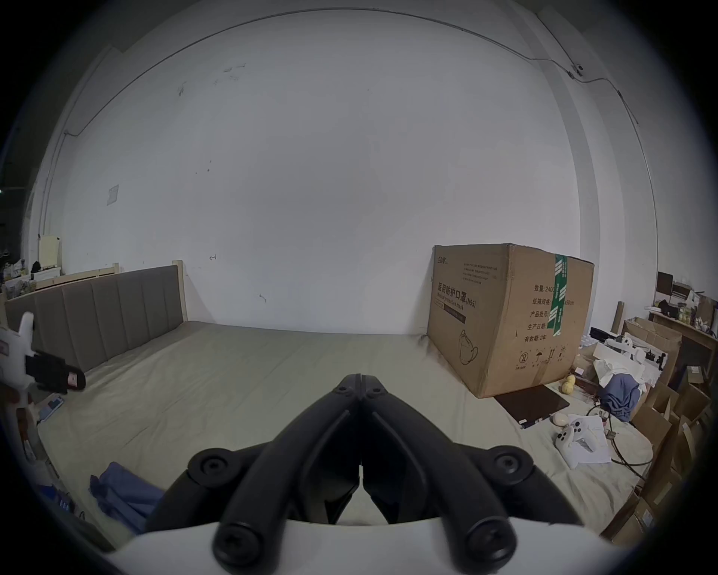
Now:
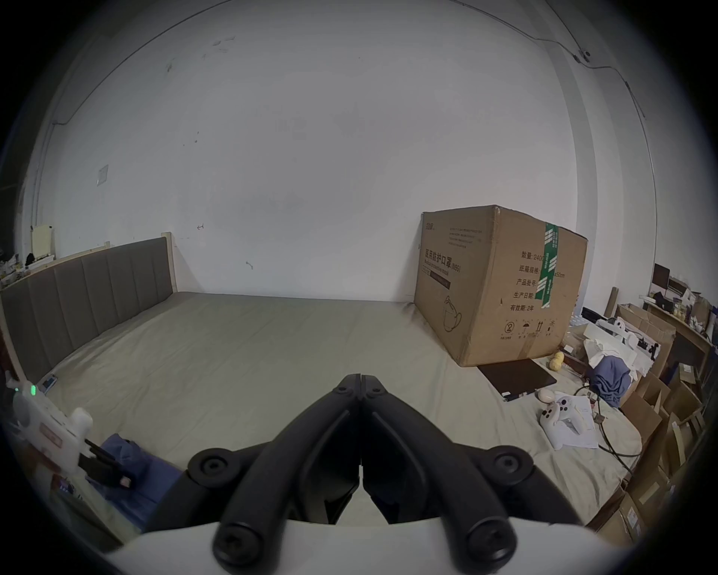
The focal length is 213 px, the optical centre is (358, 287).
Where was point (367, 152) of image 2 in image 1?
[379, 187]
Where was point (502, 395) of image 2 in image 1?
[519, 423]
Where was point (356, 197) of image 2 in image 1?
[369, 232]
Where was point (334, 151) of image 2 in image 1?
[347, 186]
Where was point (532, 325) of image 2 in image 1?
[545, 353]
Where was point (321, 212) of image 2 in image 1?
[336, 247]
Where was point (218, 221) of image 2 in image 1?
[232, 252]
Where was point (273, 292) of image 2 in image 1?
[287, 325]
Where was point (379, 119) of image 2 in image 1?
[390, 154]
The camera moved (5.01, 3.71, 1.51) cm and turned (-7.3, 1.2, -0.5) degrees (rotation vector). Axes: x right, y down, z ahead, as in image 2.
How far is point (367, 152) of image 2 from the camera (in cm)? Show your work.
In image 1: (379, 187)
Lens distortion: too large to triangulate
Depth by eye ≈ 94.2 cm
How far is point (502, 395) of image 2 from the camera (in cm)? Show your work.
In image 1: (519, 423)
Lens distortion: too large to triangulate
Depth by eye ≈ 45.1 cm
